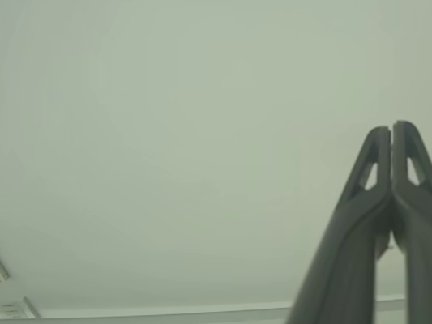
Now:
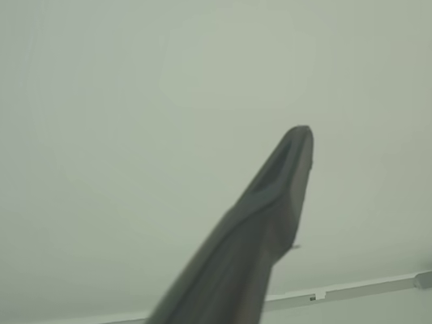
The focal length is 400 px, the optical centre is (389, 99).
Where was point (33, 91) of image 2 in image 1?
[116, 93]
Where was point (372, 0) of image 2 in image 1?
out of view
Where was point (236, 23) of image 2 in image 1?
[303, 35]
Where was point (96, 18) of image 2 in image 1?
[176, 27]
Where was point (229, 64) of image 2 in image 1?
[294, 74]
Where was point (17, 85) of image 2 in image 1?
[102, 87]
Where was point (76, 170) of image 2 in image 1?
[149, 168]
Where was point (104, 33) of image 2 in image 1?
[183, 41]
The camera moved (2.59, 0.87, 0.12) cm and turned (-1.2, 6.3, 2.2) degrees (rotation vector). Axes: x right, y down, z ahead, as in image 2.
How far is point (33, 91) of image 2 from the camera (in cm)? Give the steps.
In image 1: (116, 93)
Lens distortion: too large to triangulate
Depth by eye ≈ 60.0 cm
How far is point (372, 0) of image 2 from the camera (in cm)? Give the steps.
In image 1: out of view, so can't triangulate
Depth by eye ≈ 66.7 cm
